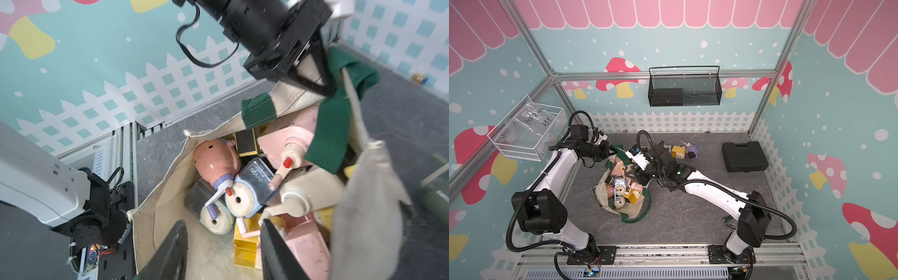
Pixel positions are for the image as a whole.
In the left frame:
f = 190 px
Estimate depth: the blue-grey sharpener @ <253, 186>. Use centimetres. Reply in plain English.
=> The distance from the camera to the blue-grey sharpener @ <253, 186> is 28.7 cm.
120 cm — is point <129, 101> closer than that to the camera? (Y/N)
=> Y
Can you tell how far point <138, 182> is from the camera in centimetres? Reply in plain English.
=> The image puts point <138, 182> at a depth of 48.6 cm.
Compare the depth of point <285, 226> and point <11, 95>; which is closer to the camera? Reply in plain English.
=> Of point <285, 226> and point <11, 95>, the shallower in depth is point <285, 226>.
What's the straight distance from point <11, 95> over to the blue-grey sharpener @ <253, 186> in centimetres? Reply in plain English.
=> Measured in 3D, the distance from point <11, 95> to the blue-grey sharpener @ <253, 186> is 61.1 cm.
